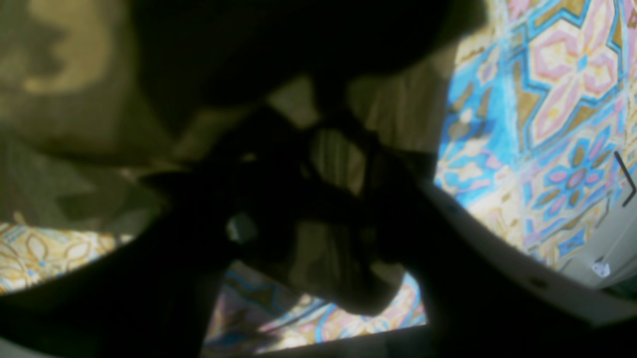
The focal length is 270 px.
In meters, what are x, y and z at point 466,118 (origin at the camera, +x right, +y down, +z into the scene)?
(0.074, -0.031, 0.138)

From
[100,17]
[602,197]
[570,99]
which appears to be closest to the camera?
[100,17]

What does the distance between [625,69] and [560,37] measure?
0.232ft

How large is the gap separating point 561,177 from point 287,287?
0.201m

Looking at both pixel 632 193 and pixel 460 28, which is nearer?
pixel 460 28

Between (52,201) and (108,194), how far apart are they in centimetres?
1.7

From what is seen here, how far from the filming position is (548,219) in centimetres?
21.2

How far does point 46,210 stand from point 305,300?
127 mm

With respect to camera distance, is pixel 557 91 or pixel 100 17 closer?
pixel 100 17

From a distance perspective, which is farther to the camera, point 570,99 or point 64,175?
point 570,99

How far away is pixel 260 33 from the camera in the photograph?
9.1 centimetres

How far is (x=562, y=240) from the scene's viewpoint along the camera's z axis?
23.6 cm

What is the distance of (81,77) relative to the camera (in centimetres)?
8.0

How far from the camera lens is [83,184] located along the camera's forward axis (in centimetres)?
9.5

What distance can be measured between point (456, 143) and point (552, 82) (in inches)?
2.45

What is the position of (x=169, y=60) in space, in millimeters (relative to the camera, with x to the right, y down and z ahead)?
(-48, -38, 87)

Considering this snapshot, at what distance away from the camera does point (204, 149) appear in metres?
0.102

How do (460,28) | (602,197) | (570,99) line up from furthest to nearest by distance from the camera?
(602,197) → (570,99) → (460,28)

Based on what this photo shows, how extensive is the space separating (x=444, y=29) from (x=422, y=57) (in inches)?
0.53

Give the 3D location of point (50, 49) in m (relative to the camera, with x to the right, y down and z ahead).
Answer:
(-0.075, -0.036, 0.075)

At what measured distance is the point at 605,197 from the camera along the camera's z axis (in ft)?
0.736

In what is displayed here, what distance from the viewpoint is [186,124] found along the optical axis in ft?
0.320

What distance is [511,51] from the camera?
0.416ft
